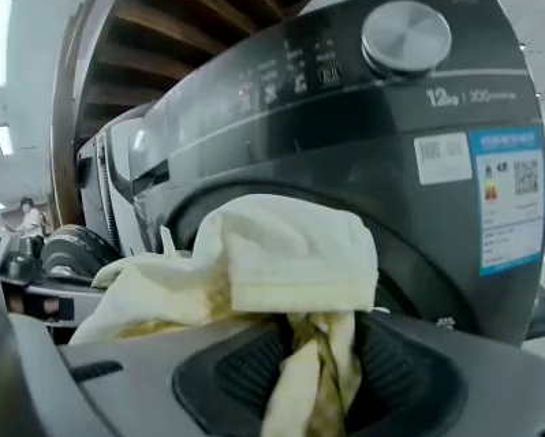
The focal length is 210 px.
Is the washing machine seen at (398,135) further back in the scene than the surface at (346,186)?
nope
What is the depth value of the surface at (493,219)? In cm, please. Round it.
9 centimetres
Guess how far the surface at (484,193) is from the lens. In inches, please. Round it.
4 inches
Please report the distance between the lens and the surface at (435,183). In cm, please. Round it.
11 centimetres
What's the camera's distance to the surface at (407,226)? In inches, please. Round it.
5 inches
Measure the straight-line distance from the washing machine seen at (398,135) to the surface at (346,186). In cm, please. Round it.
5 centimetres
